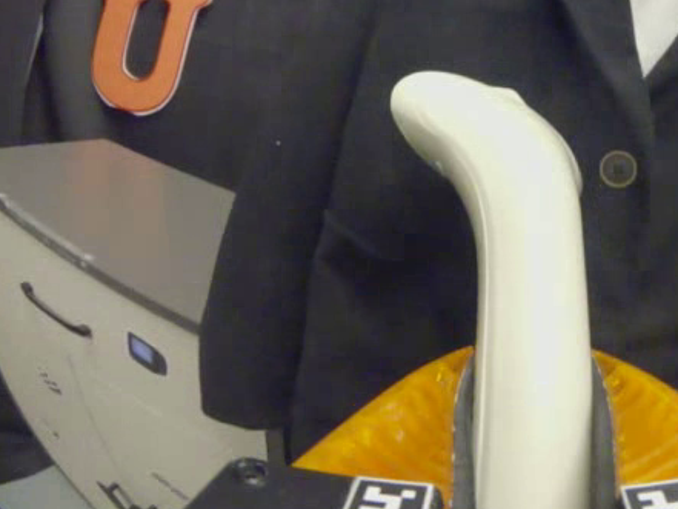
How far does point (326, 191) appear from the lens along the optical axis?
1.014ft

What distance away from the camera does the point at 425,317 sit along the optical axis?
0.295 m

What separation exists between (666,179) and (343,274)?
202 millimetres

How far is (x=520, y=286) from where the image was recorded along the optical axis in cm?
11.3

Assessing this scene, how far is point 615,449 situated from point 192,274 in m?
0.433

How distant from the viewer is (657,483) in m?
0.063

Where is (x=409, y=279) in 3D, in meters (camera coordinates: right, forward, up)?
(0.041, 0.293, -0.016)

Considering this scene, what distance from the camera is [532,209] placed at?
0.119 m

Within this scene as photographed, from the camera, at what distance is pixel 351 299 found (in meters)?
0.308

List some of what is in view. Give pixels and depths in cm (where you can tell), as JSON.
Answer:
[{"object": "garment steamer", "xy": [520, 317], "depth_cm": 11.0}, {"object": "button", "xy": [618, 169], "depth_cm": 23.4}, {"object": "black jacket", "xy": [528, 102]}, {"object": "white cabinet", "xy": [82, 317]}]

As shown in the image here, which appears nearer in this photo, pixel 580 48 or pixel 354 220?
pixel 580 48

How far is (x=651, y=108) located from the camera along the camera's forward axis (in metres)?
0.220

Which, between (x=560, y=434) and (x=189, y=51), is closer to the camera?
(x=560, y=434)

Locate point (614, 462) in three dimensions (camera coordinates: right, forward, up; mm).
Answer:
(46, 78, -50)

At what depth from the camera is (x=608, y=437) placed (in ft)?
0.281

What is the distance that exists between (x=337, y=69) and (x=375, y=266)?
140mm

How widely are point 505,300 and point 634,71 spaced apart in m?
0.200

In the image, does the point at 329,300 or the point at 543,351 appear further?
the point at 329,300
